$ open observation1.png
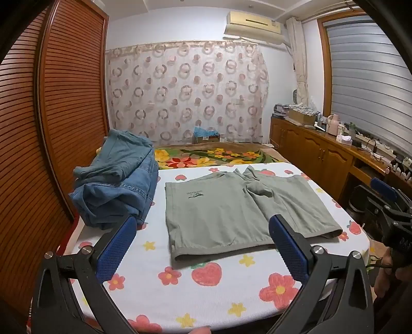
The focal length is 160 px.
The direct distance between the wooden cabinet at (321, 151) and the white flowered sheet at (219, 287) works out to 157.8 centimeters.
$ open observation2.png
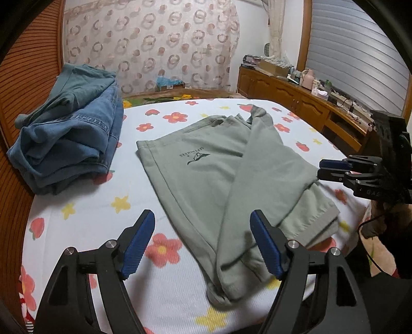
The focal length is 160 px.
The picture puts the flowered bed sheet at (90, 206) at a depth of 15.2 centimeters.
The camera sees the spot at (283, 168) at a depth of 19.2 centimeters.
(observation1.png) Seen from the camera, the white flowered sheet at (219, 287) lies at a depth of 18.2 centimeters.
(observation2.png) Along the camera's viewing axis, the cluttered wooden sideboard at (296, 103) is 121.8 centimeters out.
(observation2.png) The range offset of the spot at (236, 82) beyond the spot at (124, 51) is 68.0 centimeters.
